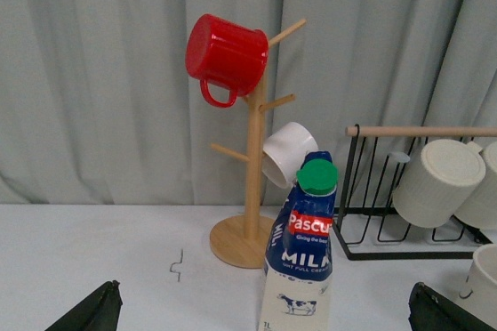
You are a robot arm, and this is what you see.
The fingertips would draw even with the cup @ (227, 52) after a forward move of 31.7 centimeters.
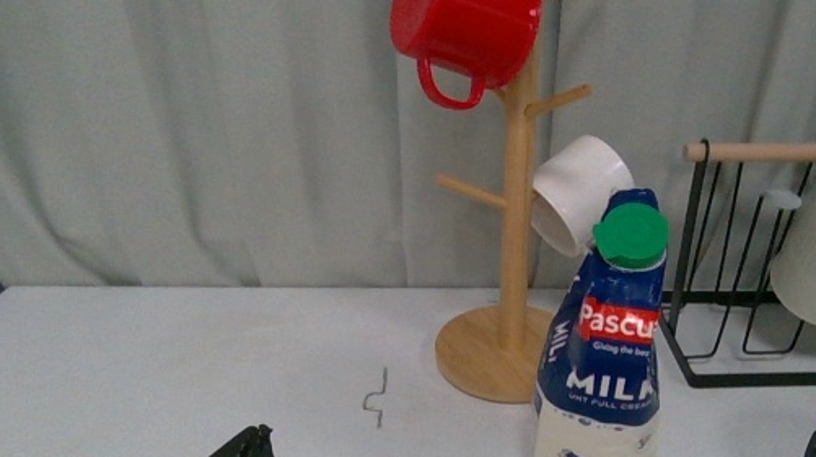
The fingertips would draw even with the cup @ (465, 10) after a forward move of 31.7 centimeters.
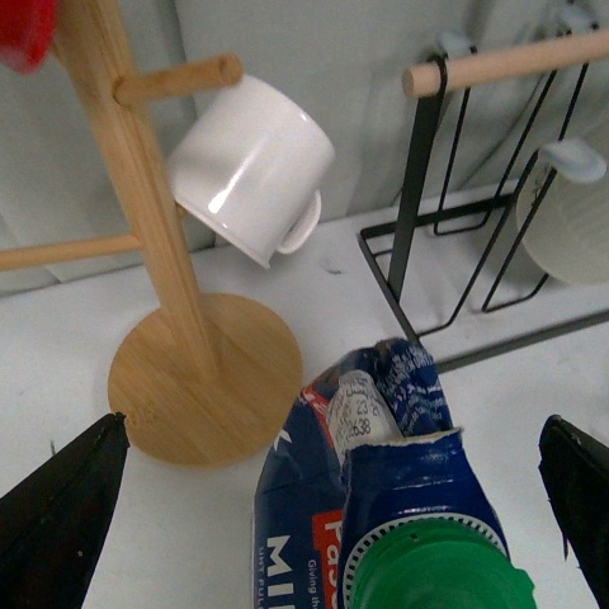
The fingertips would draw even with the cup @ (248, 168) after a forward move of 14.7 centimeters.
